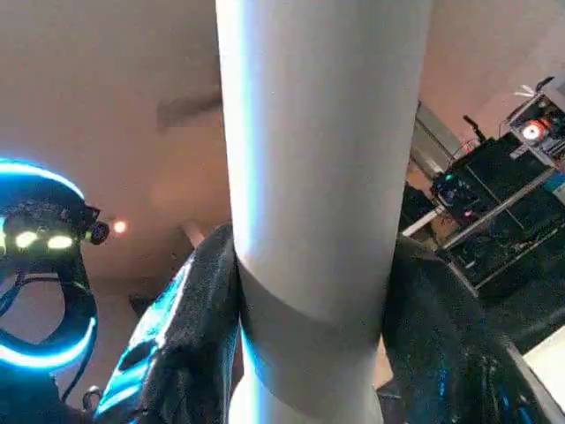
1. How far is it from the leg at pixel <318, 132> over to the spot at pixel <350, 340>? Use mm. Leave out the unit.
42
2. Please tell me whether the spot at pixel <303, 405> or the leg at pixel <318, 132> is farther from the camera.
spot at pixel <303, 405>
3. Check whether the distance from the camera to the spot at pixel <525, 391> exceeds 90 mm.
No.
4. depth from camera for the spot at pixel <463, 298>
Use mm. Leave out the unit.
60
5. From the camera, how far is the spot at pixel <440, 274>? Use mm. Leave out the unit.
65
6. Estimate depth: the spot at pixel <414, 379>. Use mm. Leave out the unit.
63
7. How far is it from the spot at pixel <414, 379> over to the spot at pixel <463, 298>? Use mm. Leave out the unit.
17
